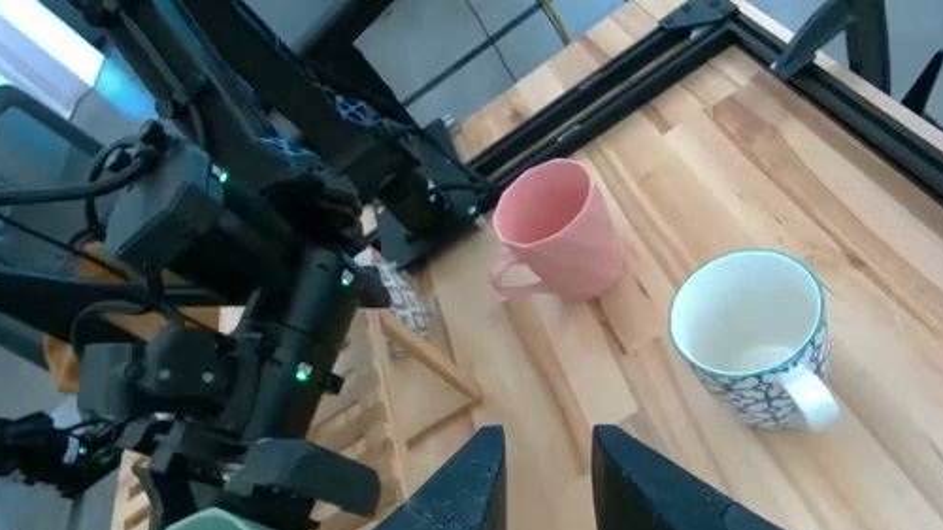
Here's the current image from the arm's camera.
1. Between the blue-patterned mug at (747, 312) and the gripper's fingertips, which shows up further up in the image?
In the image, the blue-patterned mug at (747, 312) appears further up.
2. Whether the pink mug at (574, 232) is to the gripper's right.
yes
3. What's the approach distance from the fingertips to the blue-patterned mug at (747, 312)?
27.2 centimeters ahead.
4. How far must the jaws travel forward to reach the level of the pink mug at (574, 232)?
37.0 centimeters more.
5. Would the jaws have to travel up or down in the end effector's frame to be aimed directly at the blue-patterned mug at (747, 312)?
Go down.
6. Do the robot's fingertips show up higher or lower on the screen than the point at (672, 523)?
The robot's fingertips are higher in the image.
